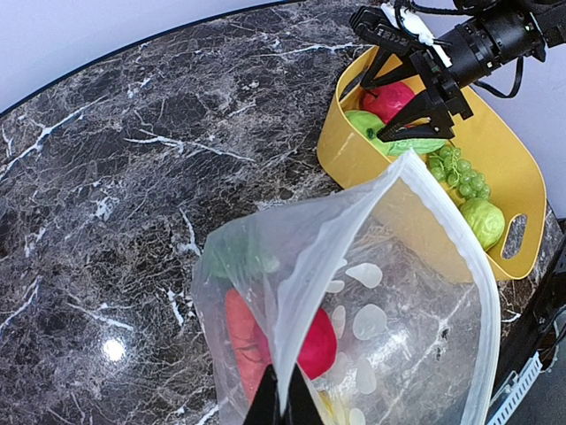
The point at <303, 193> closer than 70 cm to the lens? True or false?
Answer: True.
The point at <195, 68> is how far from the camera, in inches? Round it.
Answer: The camera is 16 in from the point at <195, 68>.
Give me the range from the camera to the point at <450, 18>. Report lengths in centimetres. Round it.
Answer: That's 51 cm.
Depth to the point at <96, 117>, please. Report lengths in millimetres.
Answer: Looks like 351 mm.
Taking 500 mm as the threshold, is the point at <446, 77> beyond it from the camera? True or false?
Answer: False.
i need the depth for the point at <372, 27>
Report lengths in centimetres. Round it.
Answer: Depth: 21 cm.
